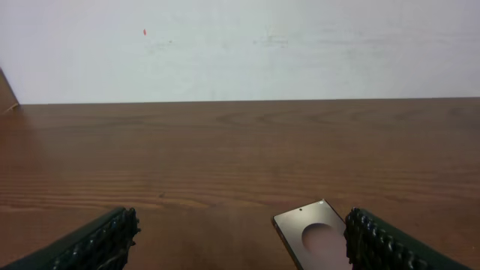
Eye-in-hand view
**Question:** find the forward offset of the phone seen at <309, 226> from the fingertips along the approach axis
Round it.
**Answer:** 14 centimetres

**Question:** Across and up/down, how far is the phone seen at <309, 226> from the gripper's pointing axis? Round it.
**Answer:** 8 centimetres to the right; 15 centimetres down

